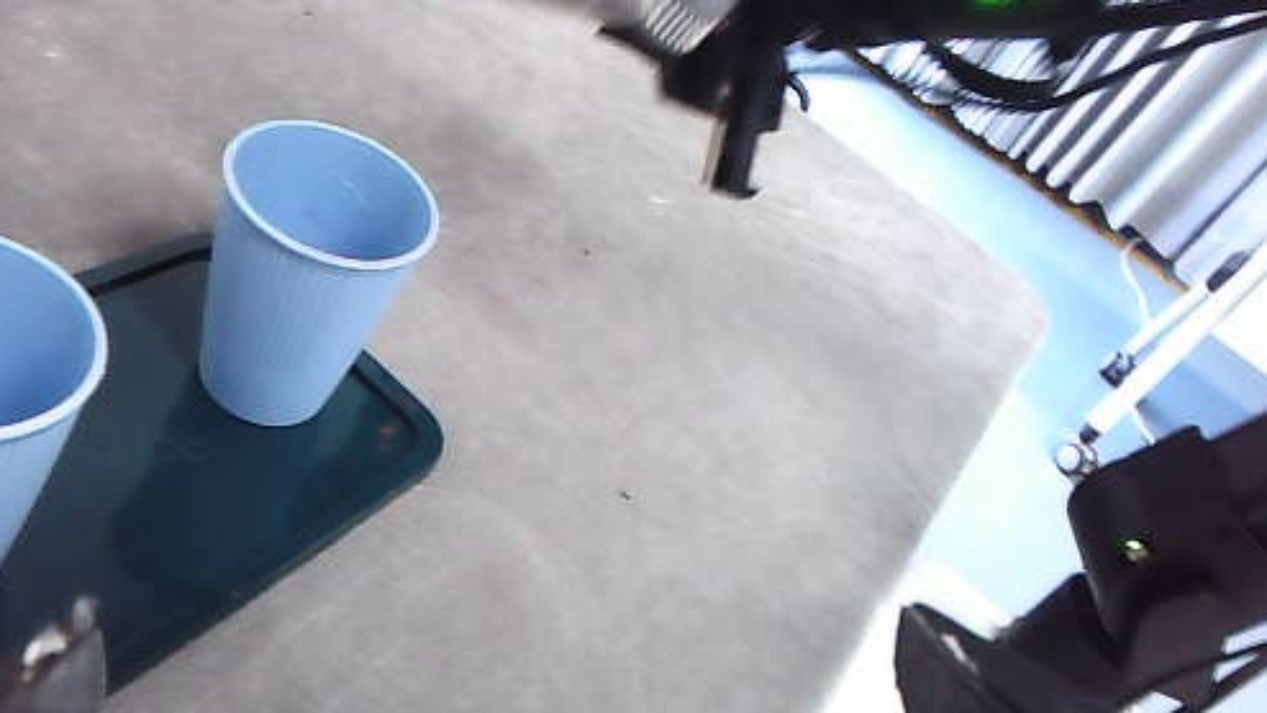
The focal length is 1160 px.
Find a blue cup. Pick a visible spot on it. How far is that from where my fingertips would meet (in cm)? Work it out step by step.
Where the fingertips would meet: at (510, 645), depth: about 12.3 cm
Blue cup: at (296, 288), depth: about 42.8 cm
Forward = object depth - fingertip depth = 42.8 - 12.3 = 30.5 cm
Right of the fingertips: about -7.7 cm
Down from the fingertips: about -5.8 cm
Straight-line distance = sqrt(forward^2 + right^2 + down^2) = sqrt(30.5^2 + (-7.7)^2 + (-5.8)^2) = 32.0 cm
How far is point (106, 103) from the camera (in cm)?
60.9
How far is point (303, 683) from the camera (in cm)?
42.2
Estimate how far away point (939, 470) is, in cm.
69.3
